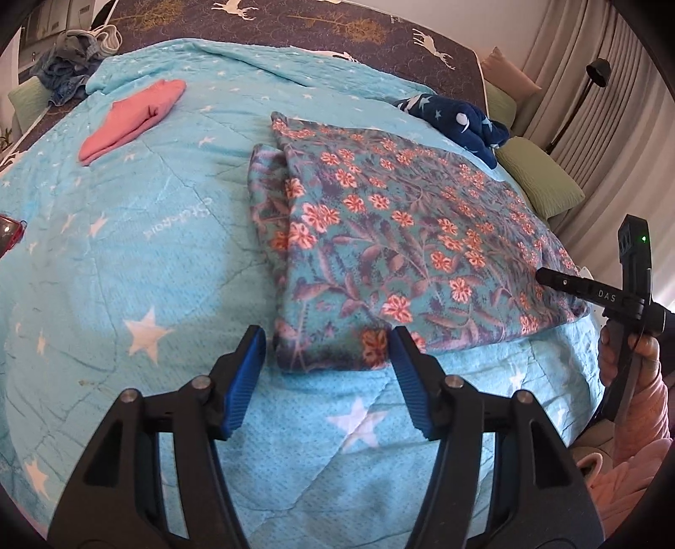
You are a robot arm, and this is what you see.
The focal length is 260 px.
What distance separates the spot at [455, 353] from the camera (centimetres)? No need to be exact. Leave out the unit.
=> 14
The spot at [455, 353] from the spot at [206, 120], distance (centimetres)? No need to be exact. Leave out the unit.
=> 36
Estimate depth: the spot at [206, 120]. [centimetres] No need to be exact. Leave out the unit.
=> 27
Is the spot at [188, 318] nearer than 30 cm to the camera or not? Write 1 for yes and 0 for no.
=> 1
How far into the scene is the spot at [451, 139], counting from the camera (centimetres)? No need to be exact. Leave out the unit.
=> 48
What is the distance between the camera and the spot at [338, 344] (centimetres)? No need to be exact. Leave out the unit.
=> 11
